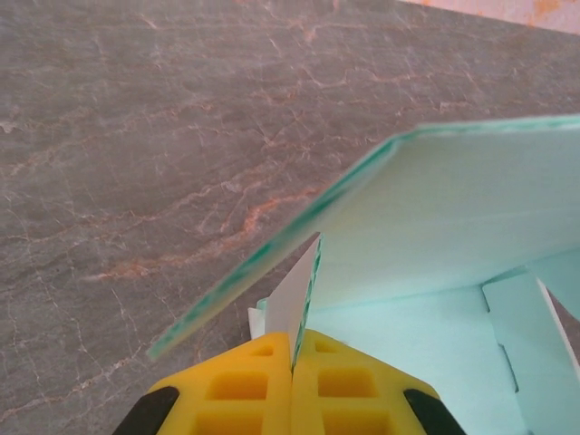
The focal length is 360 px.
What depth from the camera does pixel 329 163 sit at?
0.872 ft

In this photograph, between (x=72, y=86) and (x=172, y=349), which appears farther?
(x=72, y=86)

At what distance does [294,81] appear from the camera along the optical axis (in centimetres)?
29.6

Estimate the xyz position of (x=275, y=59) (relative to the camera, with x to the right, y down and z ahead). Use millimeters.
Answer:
(-9, -136, 303)

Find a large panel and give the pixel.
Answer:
(453, 199)

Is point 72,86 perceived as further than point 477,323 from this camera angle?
Yes

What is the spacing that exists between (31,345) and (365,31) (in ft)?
1.20

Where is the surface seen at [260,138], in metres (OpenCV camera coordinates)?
(-0.018, -0.059, 0.262)

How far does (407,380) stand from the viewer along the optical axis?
0.217 ft

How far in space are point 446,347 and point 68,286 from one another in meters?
0.21

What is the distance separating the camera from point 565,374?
174mm

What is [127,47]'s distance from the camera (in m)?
0.27

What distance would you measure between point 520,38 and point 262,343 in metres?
0.49

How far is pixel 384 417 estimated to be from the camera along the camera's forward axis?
0.187 ft

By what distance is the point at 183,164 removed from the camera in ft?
0.78

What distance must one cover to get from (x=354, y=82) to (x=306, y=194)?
0.13 meters

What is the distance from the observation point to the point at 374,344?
0.20 meters

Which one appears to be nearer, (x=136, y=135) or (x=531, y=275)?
(x=531, y=275)
